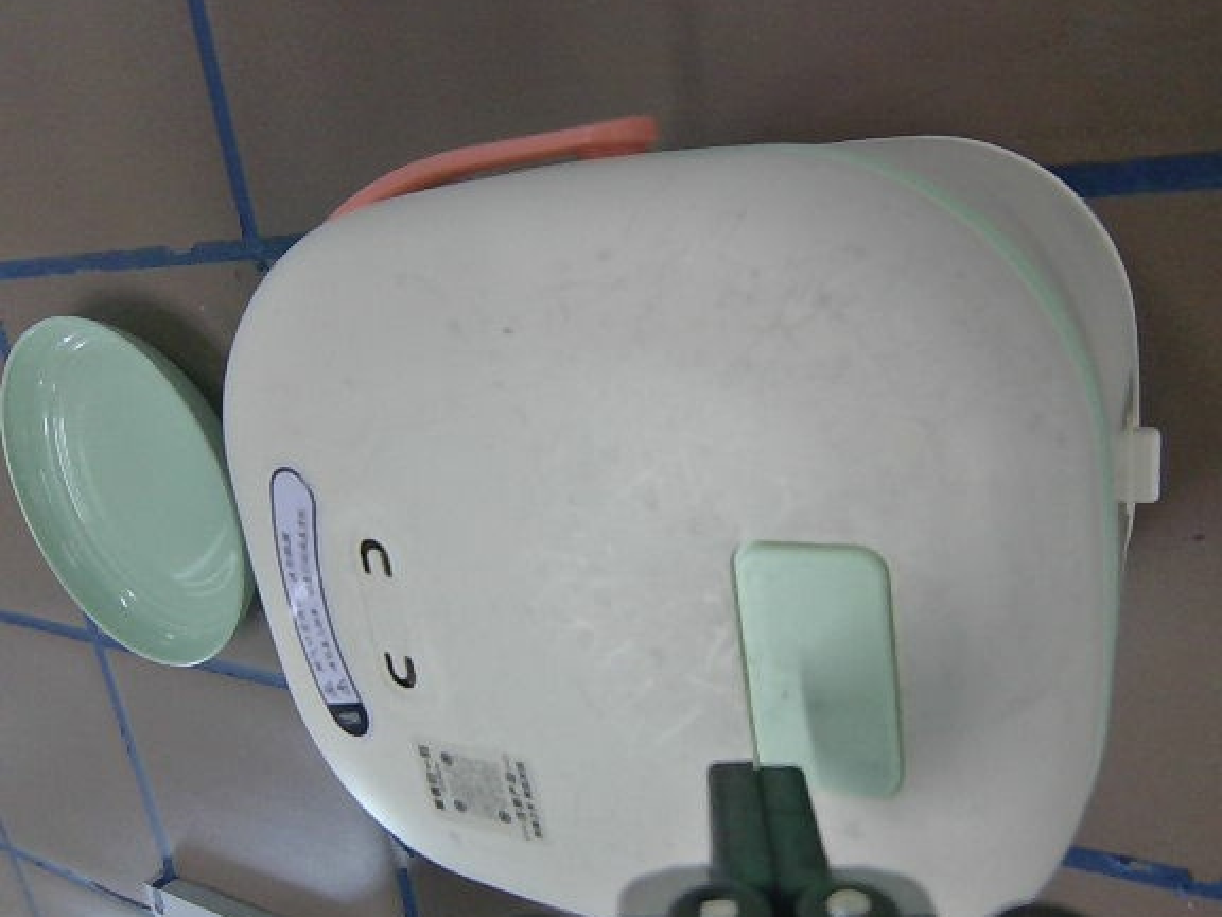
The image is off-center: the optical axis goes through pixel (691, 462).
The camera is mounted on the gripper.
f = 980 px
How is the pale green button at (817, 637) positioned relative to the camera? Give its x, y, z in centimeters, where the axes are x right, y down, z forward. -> [2.0, 2.8, 15.8]
